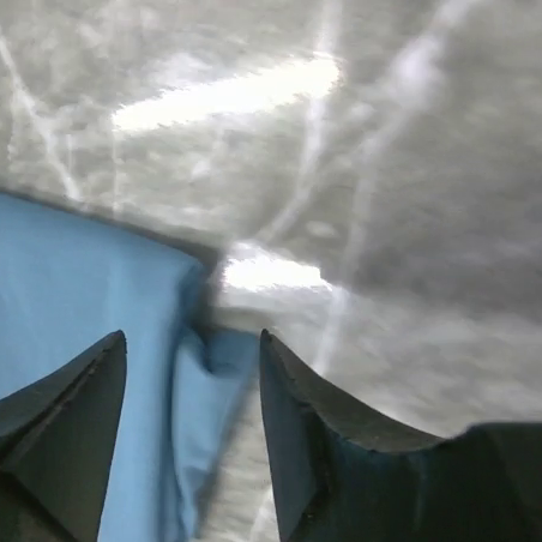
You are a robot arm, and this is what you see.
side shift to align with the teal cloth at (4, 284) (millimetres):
left 92
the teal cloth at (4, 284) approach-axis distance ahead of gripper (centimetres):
6.1
